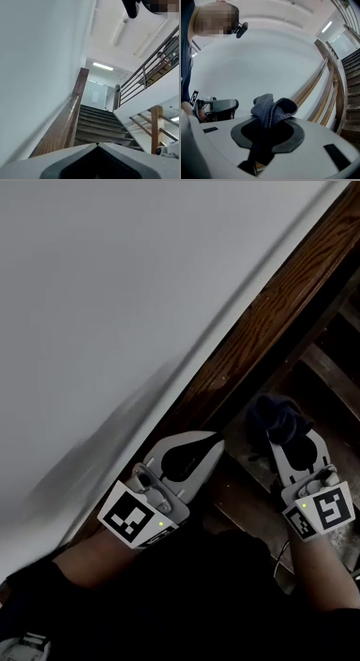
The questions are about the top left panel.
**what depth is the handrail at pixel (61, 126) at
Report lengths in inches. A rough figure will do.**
That's 15 in.

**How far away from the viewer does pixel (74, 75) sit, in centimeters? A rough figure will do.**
Looks like 109 cm.

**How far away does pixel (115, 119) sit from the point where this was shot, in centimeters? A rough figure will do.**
It's about 259 cm away.

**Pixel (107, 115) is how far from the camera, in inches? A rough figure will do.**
Around 112 in.

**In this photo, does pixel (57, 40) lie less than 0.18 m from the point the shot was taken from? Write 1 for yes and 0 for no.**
0

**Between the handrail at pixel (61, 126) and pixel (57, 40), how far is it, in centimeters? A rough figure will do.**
It comes to 31 cm.

